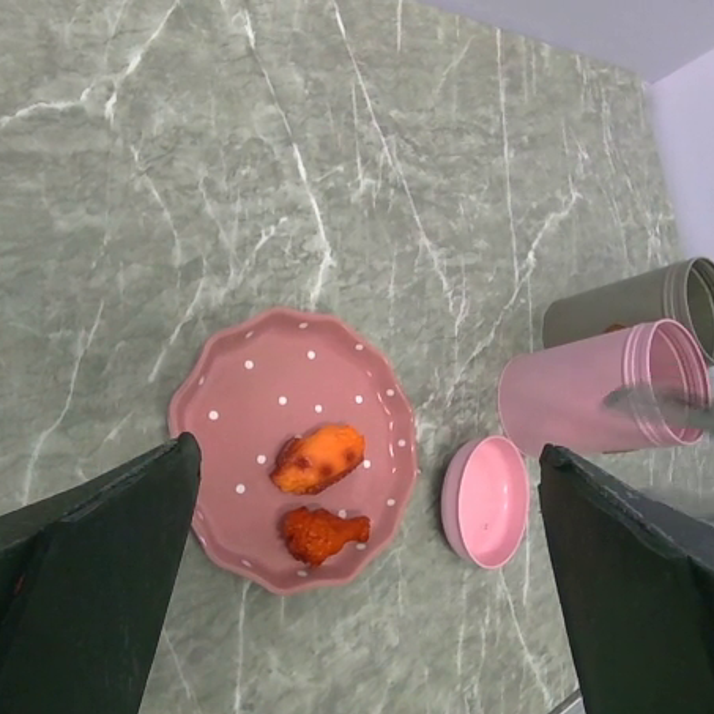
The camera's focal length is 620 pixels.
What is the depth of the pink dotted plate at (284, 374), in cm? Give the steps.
Actual size ~ 19.3 cm
Edge pixels: (265, 312), (329, 585)
Size in the image = sqrt((329 - 265)**2 + (585 - 312)**2) = 280 px
Depth = focal length * actual size / size in the image = 620 * 19.3 / 280 = 42.7 cm
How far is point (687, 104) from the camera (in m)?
0.910
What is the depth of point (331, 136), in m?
0.518
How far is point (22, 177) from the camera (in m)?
0.365
